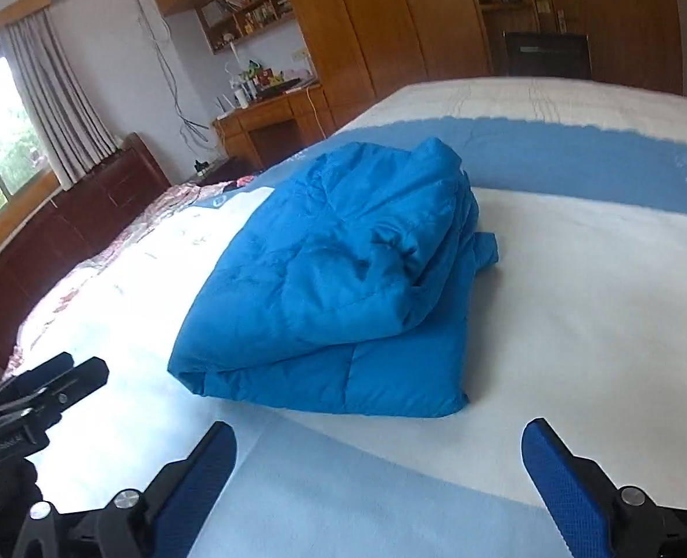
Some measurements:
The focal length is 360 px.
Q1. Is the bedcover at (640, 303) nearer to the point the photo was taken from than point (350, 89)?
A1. yes

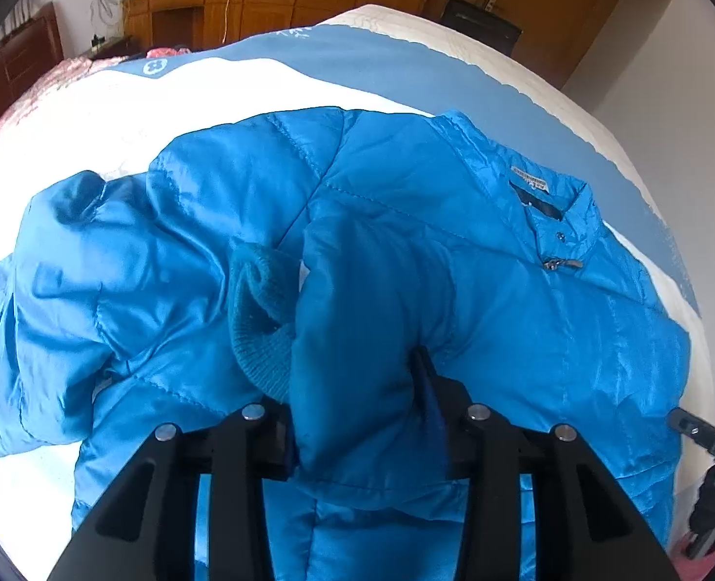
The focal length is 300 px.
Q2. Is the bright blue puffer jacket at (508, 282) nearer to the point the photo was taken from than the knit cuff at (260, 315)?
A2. no

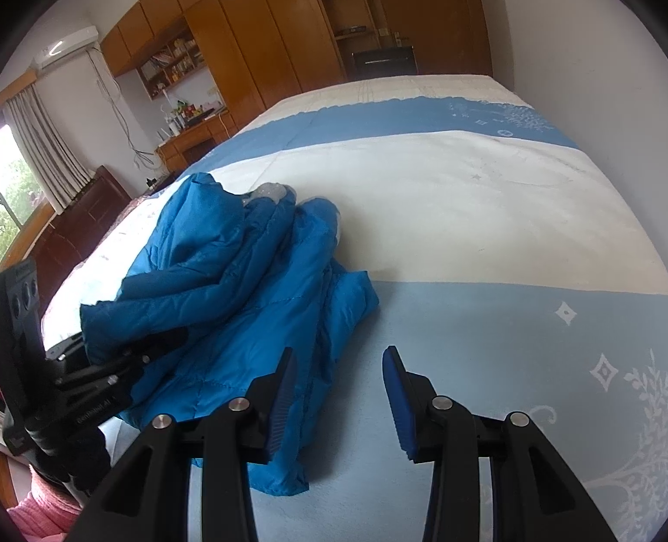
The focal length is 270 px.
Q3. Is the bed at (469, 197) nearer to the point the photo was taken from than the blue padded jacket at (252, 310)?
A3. no

